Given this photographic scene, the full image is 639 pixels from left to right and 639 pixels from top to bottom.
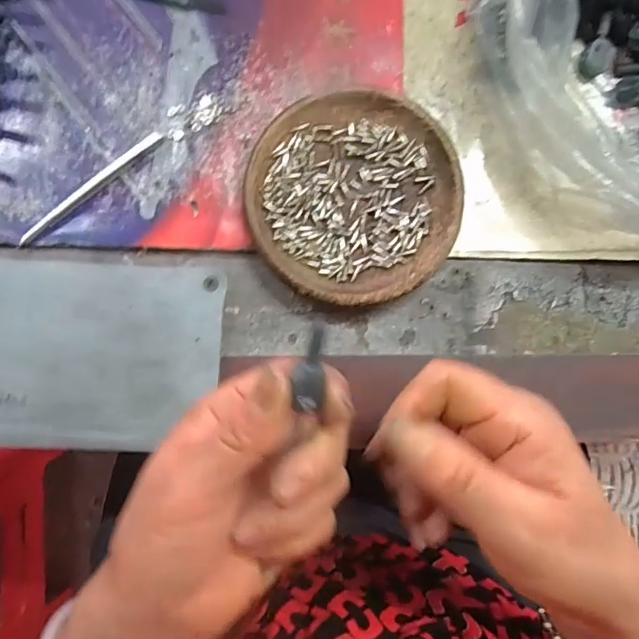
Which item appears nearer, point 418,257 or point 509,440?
point 509,440

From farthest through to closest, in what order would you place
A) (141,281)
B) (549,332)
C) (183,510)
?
(549,332) → (141,281) → (183,510)

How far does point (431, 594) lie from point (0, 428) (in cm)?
25.3

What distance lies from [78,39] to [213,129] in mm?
86

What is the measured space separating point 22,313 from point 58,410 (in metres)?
0.05

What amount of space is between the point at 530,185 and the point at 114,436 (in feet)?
0.86

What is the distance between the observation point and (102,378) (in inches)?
9.70

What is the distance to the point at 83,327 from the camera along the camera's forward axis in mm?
248

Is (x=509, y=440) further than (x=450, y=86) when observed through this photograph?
No

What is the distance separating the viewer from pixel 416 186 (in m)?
0.27

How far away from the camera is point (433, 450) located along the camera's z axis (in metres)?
0.18

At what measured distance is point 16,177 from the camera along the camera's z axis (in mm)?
260

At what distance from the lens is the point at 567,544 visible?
0.18 meters

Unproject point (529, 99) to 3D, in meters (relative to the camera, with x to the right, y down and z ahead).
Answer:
(0.108, -0.113, 0.253)

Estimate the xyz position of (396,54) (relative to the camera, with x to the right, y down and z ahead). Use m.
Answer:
(0.044, -0.151, 0.280)

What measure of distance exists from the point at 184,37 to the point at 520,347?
10.04 inches

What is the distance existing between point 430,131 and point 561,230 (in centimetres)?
9.6

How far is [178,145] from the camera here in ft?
0.88

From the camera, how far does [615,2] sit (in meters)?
0.28

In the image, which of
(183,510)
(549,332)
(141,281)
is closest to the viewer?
(183,510)

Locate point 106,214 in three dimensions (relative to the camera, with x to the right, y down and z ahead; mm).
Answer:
(-113, -56, 261)

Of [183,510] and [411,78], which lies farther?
[411,78]

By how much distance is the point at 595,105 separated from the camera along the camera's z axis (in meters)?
0.29
